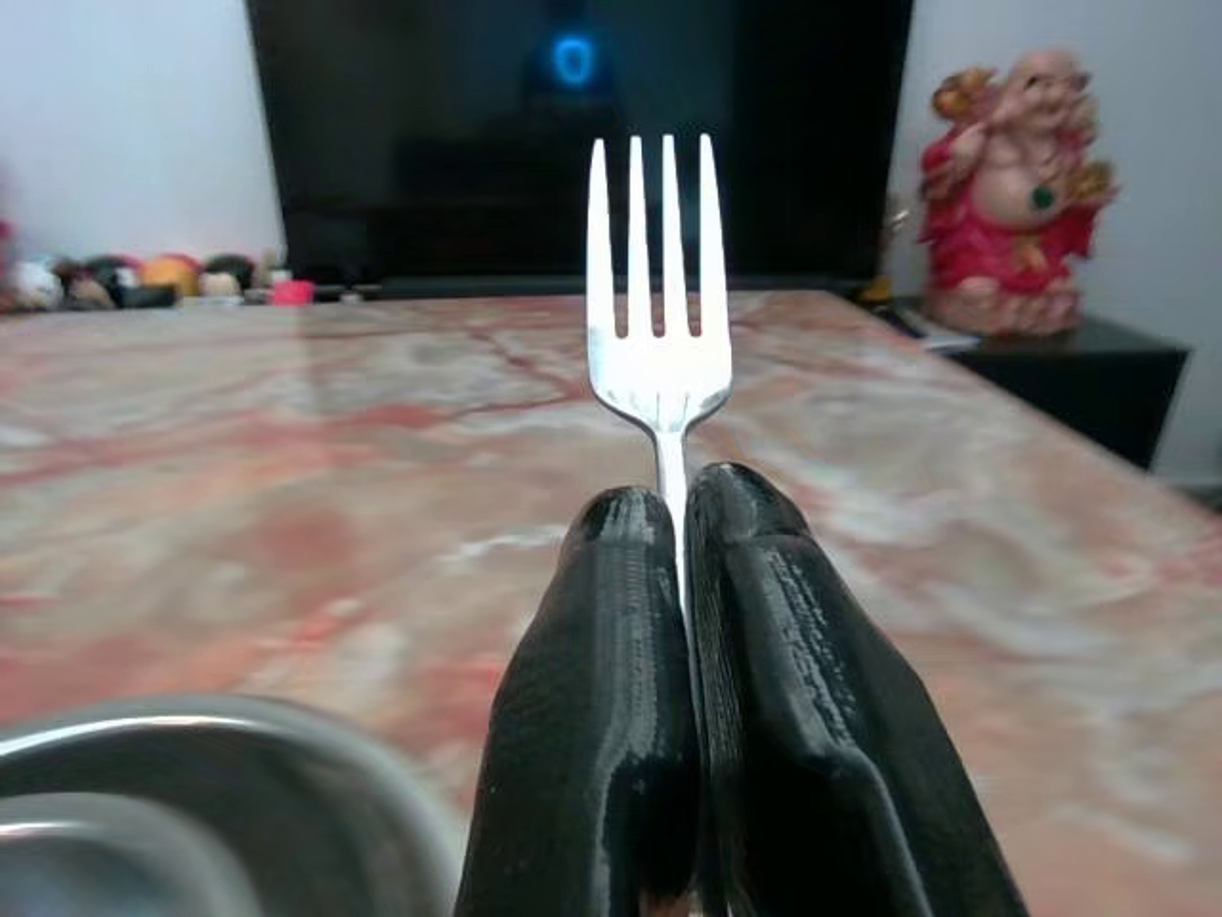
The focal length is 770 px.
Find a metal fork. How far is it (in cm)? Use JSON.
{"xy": [663, 381], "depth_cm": 12.8}
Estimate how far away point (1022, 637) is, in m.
0.29
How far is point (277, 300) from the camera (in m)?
1.28
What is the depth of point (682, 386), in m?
0.13
